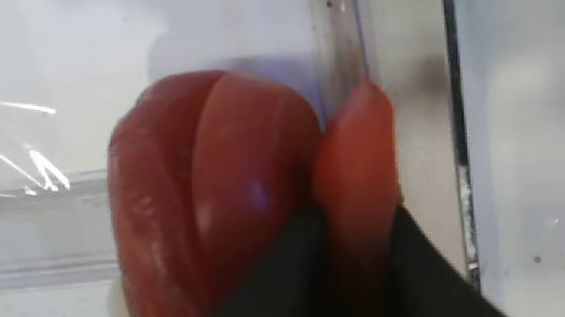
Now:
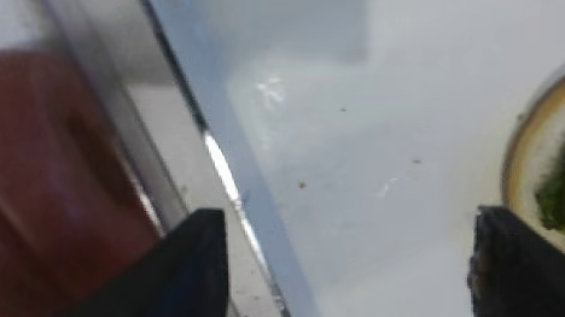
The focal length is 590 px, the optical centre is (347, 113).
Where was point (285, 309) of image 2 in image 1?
out of view
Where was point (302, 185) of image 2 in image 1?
[539, 259]
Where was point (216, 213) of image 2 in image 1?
on the gripper
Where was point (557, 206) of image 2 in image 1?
out of view
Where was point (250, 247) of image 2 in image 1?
hidden
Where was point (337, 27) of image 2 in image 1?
out of view
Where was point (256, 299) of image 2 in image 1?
out of view
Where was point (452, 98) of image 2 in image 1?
out of view
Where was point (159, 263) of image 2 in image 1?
on the gripper
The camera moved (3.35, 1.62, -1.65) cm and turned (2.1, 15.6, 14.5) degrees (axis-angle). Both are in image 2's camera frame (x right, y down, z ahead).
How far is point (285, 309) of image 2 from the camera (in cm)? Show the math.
Match in image 1: out of view, so can't triangulate
Depth by eye ≈ 21.5 cm
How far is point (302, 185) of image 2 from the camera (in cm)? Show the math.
Match in image 1: (539, 259)
Lens distortion: small
With the camera's turn undone = (539, 259) rotated by (-2.1, -15.6, -14.5) degrees = (406, 242)
Parallax in x = 406 − 302 = 104 px
Pixels from centre = 406 − 347 = 59 px
Depth = (focal length × move right − pixels from centre × move ahead) ÷ parallax = (590 × 3.35 − 59 × (-1.65)) ÷ 104 = (1976.5 − (-97.35)) ÷ 104 = 2073.85 ÷ 104 = 19.9 cm
